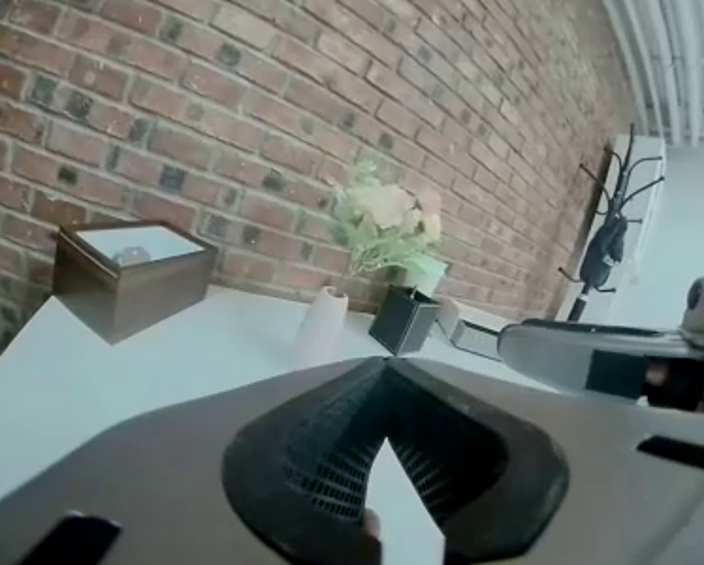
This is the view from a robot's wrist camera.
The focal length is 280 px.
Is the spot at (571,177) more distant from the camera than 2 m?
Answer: no
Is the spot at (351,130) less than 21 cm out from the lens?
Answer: no
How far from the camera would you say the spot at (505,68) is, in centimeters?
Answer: 61 cm
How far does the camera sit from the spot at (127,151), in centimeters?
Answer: 38 cm
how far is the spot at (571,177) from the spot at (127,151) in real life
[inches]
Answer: 60 in
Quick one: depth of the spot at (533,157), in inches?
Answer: 32 in
